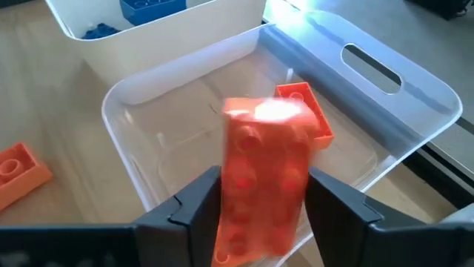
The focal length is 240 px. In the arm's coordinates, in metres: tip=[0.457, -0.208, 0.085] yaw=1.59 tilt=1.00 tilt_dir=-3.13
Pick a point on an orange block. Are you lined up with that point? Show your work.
Orange block: at (264, 178)
Spot straight below the gripper: (265, 174)
Offset right in the image ≈ -0.003 m
Offset up in the image ≈ -0.011 m
Image right, in the arm's axes = (cos(yaw), sin(yaw)) = (cos(1.59), sin(1.59)) = (-0.019, 1.000)
Image up, in the arm's axes = (-sin(yaw), cos(yaw)) = (-1.000, -0.019)
Move = offset right * image right + offset up * image up = -0.003 * (-0.019, 1.000) + (-0.011) * (-1.000, -0.019) = (0.011, -0.003) m
New position = tip + move = (0.457, -0.208) + (0.011, -0.003) = (0.468, -0.211) m
Distance to move = sqrt(0.011^2 + (-0.003)^2) = 0.011 m
Lined up (within 0.02 m)? 0.011 < 0.02, so yes
